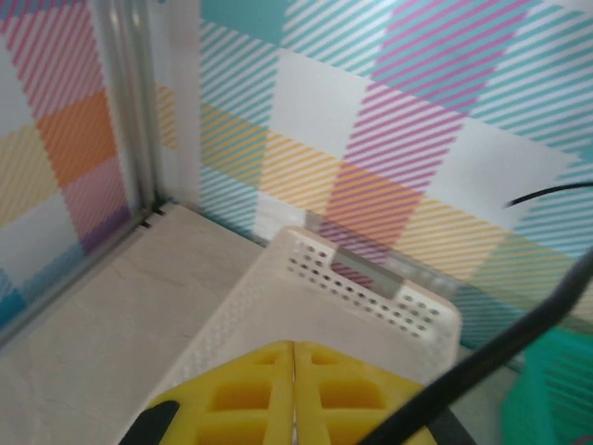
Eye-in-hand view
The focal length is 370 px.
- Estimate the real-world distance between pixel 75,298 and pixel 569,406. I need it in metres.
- Around 0.547 metres
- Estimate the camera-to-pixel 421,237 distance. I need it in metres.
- Around 0.392 metres
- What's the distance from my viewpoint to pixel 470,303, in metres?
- Around 0.417 metres
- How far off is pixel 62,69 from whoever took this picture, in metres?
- Around 0.342 metres
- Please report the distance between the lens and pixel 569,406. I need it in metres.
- Around 0.387 metres
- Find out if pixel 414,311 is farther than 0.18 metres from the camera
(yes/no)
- Yes
